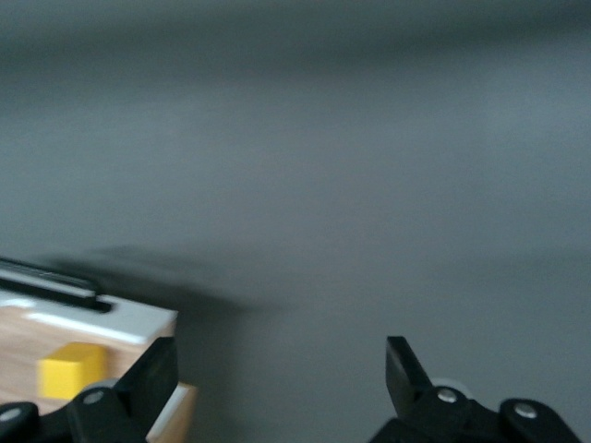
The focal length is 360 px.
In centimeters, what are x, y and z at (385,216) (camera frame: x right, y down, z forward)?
(12.6, -0.9, 51.5)

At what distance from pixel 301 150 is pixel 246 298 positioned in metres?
0.245

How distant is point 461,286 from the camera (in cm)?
52.5

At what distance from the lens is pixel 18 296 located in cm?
42.6

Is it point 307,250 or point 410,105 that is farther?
point 307,250

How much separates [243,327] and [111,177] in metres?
0.312

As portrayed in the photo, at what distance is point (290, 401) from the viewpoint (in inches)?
23.45

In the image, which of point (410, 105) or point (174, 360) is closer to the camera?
point (174, 360)

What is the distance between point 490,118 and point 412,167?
119 millimetres

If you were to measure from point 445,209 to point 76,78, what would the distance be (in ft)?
1.866

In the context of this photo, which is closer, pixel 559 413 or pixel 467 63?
pixel 467 63

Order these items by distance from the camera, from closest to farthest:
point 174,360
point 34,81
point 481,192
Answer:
point 174,360, point 481,192, point 34,81

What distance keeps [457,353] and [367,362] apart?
0.452 feet

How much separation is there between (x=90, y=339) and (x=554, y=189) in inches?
25.94

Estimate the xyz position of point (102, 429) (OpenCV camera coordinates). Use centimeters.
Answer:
(-4.8, 5.1, 8.8)

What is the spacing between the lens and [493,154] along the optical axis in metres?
0.482

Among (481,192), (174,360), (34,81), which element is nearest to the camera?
(174,360)

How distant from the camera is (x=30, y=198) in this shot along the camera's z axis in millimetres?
568

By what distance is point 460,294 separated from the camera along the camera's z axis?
1.732 feet

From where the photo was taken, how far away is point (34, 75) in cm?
52.6

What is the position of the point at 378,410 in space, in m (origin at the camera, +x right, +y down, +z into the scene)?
(0.131, 0.307, 0.582)

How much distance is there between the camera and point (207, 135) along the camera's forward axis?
51.8 centimetres

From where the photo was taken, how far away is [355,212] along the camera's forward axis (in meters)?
0.519
